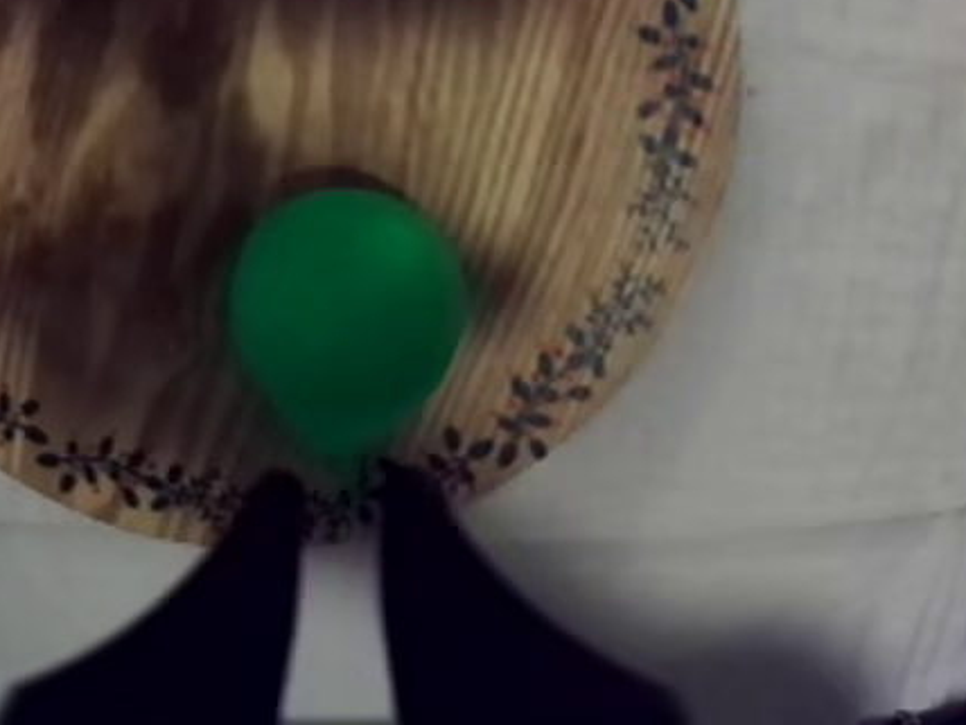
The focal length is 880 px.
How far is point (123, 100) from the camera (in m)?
0.254
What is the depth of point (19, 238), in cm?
26.4
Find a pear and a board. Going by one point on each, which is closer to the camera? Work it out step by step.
Pear: at (348, 317), depth ~ 22.5 cm
Board: at (113, 77), depth ~ 25.3 cm
Depths: 22.5 < 25.3
Closer: pear
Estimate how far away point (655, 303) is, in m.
0.260
